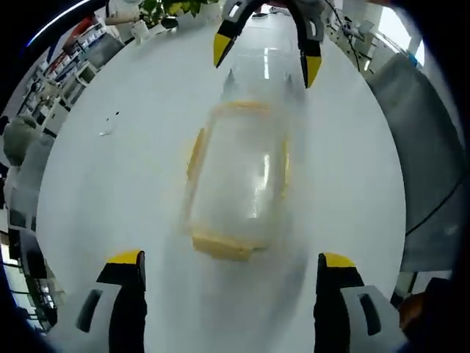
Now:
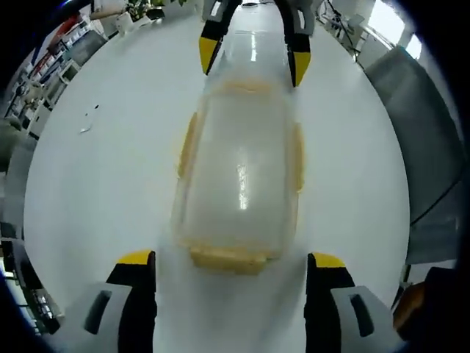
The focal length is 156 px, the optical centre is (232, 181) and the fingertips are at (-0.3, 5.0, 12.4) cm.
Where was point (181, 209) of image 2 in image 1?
[188, 206]
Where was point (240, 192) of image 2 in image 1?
[237, 195]
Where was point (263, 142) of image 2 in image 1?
[260, 152]
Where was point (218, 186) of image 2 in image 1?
[219, 189]
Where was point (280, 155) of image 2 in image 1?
[275, 164]
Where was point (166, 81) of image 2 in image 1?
[181, 91]
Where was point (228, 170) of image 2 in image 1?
[229, 177]
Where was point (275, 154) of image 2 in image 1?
[269, 163]
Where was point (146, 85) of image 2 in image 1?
[162, 94]
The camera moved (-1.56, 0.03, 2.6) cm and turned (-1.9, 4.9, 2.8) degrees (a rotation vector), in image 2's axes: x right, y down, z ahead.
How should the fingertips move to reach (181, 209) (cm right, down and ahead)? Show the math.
In image 1: (188, 206)
Lens distortion: small
Without the rotation = (188, 206) rotated by (1.9, -4.9, -2.8) degrees = (175, 204)
Disparity in x = 175 - 181 = -6 px, too small to triangulate
Estimated depth ~ 14.0 cm
Right of the camera ~ -4.8 cm
Down from the camera ~ 2.6 cm
Offset = (right, down, depth) - fingertips = (-4.8, 2.6, 14.0) - (-0.3, 5.0, 12.4) = (-4.5, -2.4, 1.6) cm
If I closed now, would that point be between the fingertips? no
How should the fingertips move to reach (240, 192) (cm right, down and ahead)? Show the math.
In image 1: (237, 195)
Lens distortion: small
Without the rotation = (237, 195) rotated by (1.9, -4.9, -2.8) degrees = (224, 190)
Disparity in x = 224 - 240 = -16 px
Pixels from centre = 224 - 232 = -8 px
Depth = (focal length * move right - pixels from centre * move ahead) / disparity = (156 * (-1.56) - (-8) * 2.6) / (-16) = (-243.36 - (-20.8)) / (-16) = -222.56 / (-16) = 13.9 cm
Right of the camera = (x - centre x) * depth / focal length = (240 - 232) * 13.9 / 156 = 0.7 cm
Down from the camera = (y - centre y) * depth / focal length = (192 - 181) * 13.9 / 156 = 1.0 cm
Offset = (right, down, depth) - fingertips = (0.7, 1.0, 13.9) - (-0.3, 5.0, 12.4) = (1.0, -4.0, 1.5) cm
If I closed now, would that point be between the fingertips? no
